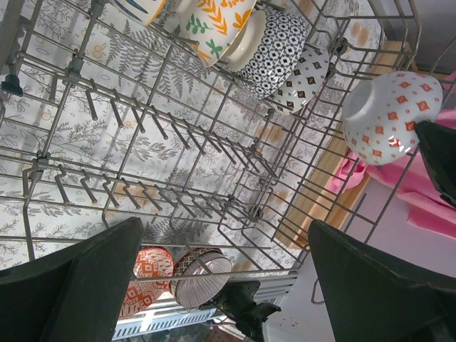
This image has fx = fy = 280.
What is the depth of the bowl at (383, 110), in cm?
31.5
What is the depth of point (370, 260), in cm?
7.8
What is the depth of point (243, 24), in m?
0.257
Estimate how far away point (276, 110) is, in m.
0.440
